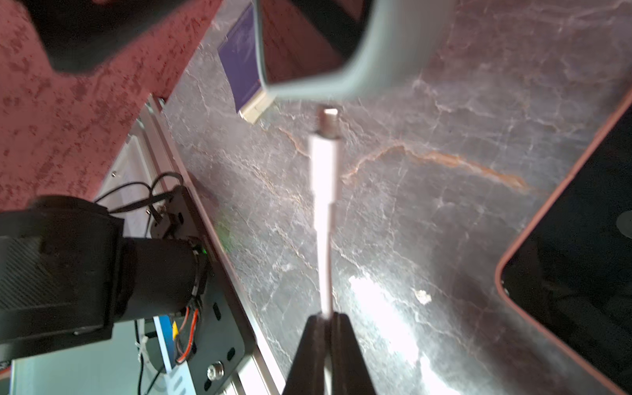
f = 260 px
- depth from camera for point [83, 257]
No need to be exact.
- 0.18m
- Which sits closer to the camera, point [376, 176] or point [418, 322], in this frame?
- Point [418, 322]
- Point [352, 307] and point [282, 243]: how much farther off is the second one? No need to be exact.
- 0.04m
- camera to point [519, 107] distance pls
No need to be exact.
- 0.14m
